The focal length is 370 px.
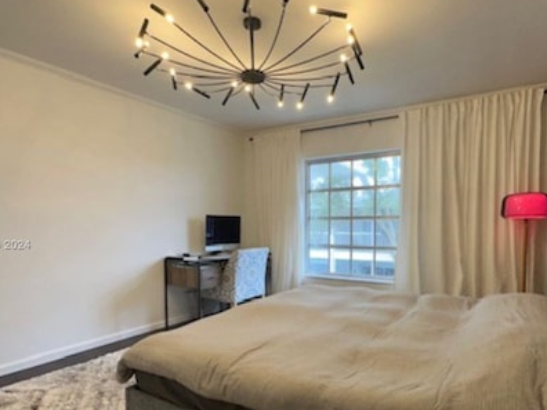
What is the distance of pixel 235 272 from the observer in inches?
157

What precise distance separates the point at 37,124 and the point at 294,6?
7.48 feet

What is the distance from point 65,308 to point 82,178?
116cm

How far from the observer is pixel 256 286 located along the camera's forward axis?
4278mm

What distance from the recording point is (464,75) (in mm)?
3153

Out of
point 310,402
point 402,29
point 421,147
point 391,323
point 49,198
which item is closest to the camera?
point 310,402

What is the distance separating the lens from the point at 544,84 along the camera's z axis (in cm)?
325

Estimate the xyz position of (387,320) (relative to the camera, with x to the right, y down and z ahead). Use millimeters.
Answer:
(676, 690, 2049)

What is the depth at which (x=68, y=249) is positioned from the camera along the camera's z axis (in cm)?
330

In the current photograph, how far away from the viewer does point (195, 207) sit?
4534mm

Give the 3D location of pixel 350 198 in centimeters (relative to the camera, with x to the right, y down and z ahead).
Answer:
(96, -6, 449)

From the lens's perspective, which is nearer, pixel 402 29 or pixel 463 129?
pixel 402 29

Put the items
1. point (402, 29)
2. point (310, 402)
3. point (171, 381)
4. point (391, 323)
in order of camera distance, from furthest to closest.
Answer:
point (402, 29) > point (391, 323) > point (171, 381) > point (310, 402)

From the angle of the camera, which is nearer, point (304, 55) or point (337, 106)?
point (304, 55)

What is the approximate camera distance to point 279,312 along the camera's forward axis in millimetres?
2249

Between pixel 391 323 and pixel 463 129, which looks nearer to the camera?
pixel 391 323

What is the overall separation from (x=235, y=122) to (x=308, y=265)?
2043mm

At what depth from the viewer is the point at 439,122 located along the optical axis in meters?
3.75

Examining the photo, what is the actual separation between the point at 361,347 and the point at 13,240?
281 centimetres

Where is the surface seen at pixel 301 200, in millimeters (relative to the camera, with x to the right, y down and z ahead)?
(382, -24, 4708)

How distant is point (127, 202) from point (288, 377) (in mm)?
2977

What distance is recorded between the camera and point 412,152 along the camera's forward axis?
389 centimetres

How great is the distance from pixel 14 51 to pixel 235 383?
3.02 metres
